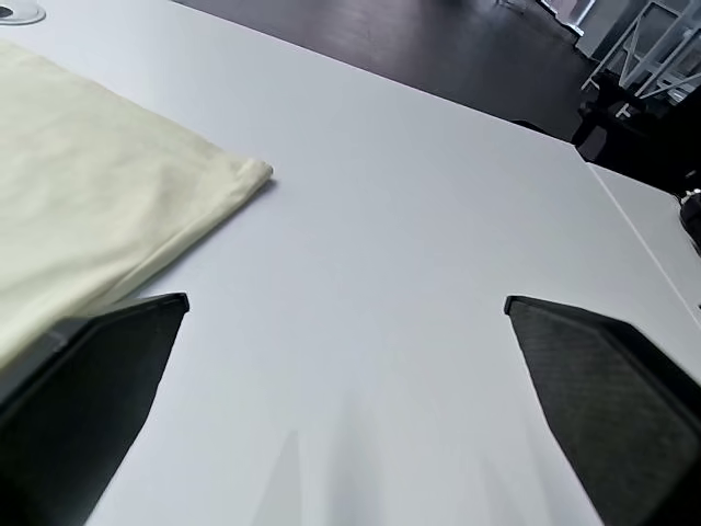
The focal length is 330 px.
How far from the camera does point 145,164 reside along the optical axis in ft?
0.790

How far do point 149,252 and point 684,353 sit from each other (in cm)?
43.8

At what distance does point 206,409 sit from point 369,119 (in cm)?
35.0

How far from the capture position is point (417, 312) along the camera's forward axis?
0.760 feet

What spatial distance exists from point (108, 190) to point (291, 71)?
0.273 m

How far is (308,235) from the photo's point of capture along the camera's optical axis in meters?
0.247

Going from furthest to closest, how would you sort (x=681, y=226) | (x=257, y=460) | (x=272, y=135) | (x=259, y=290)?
(x=681, y=226) → (x=272, y=135) → (x=259, y=290) → (x=257, y=460)

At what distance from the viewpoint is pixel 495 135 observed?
0.479m

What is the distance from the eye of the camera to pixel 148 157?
24.7 cm

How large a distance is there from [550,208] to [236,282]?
366mm

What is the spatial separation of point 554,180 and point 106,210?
0.494 m

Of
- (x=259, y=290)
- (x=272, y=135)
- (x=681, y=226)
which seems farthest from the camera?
(x=681, y=226)

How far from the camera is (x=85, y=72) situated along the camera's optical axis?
28.6 centimetres

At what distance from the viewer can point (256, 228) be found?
0.774 ft

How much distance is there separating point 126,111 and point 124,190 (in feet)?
0.318

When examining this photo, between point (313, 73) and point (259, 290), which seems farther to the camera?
point (313, 73)

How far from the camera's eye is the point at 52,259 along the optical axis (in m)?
0.179

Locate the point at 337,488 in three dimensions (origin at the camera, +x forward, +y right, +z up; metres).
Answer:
(0.152, -0.006, -0.094)

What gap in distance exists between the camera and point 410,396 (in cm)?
19.1

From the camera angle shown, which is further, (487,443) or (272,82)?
(272,82)

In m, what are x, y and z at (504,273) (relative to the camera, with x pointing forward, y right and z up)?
(0.288, 0.134, 0.006)

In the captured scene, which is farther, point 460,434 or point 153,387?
point 460,434

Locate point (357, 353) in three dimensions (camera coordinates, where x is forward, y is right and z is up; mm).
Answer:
(198, 4, -43)
